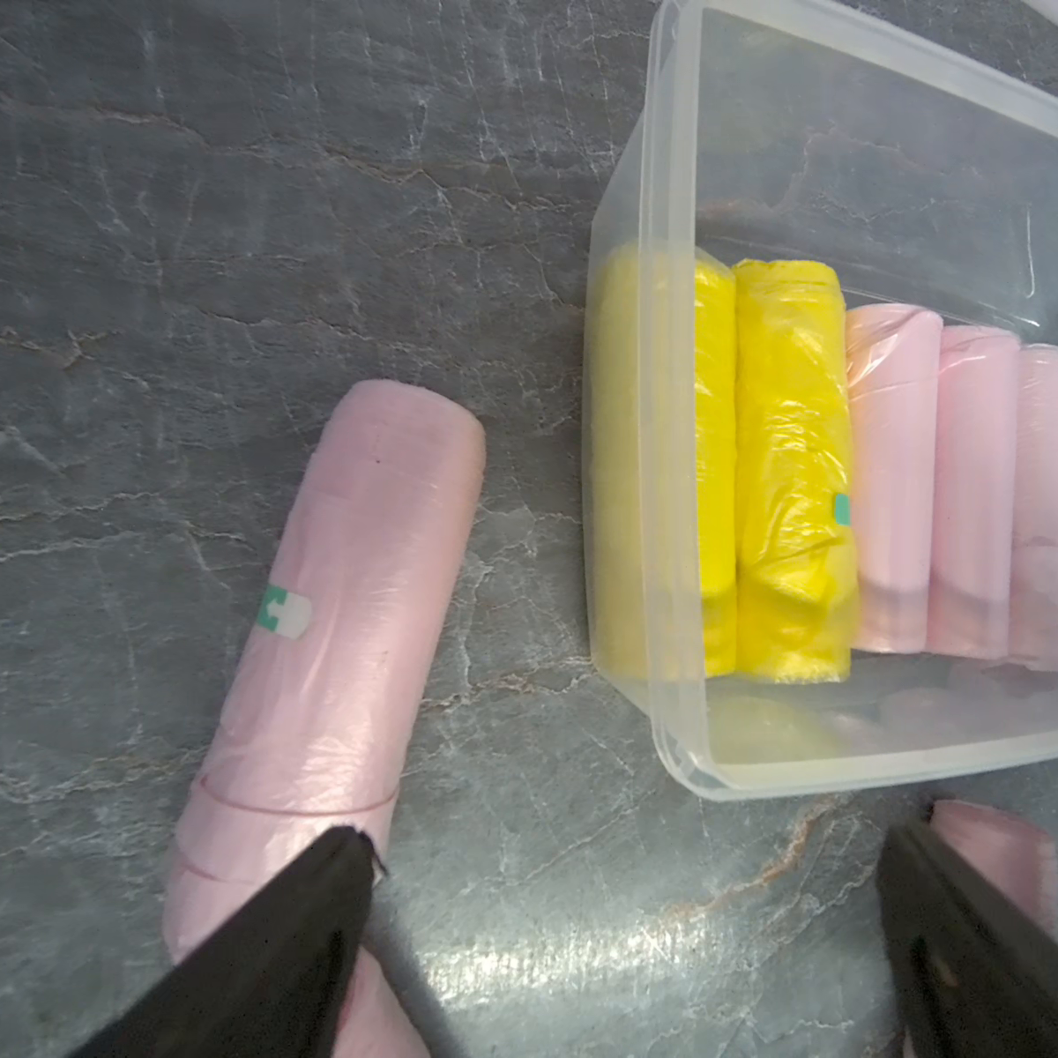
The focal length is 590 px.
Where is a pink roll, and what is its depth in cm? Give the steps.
Pixel: (893, 332)
Edge pixels: (894, 304), (894, 651)
Span in the image = 651 - 304 = 347 px
True span ≈ 12.6 cm
Depth = focal length × true span / span in the image = 590 × 12.6 / 347 = 21.4 cm
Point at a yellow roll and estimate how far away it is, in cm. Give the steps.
Pixel: (799, 597)
Edge pixels: (795, 261), (797, 681)
Span in the image = √((797 - 795)² + (681 - 261)²) = 420 px
True span ≈ 13.9 cm
Depth = focal length × true span / span in the image = 590 × 13.9 / 420 = 19.5 cm
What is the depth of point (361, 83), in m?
0.206
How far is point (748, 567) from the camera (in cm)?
20.3
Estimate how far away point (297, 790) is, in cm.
14.5
